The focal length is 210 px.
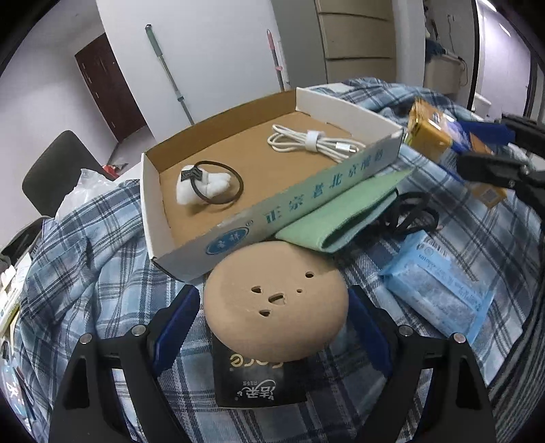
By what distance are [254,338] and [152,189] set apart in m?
0.17

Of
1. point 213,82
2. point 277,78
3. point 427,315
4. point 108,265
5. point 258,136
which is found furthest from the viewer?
point 277,78

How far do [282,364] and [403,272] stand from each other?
82 millimetres

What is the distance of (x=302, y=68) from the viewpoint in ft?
2.99

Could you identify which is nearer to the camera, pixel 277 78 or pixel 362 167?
pixel 362 167

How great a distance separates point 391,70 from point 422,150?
1264mm

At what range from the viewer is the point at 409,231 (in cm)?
12.6

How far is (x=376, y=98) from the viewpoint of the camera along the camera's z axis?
24.2 centimetres

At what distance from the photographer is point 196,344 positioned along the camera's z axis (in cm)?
11.9

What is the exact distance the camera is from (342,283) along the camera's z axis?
0.11 metres

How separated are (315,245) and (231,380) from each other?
82 millimetres

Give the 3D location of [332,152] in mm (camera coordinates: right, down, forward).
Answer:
(60, -78, 193)

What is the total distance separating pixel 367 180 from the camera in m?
0.17

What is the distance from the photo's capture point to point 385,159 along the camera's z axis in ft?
0.56

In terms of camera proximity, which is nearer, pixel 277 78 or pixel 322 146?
pixel 322 146

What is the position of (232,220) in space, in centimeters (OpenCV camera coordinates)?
(-2.3, -0.6, 12.1)

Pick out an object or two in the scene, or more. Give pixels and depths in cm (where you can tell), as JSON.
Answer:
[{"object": "black tissue pack", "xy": [259, 378], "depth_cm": 8.5}, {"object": "blue tissue pack", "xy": [439, 286], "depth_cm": 8.5}, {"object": "black cord", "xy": [412, 218]}, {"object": "folded green cloth", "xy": [343, 218], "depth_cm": 10.2}, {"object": "tan round sponge puff", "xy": [275, 300], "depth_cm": 10.3}, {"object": "coiled white cable", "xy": [313, 141]}]

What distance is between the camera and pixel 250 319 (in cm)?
8.9
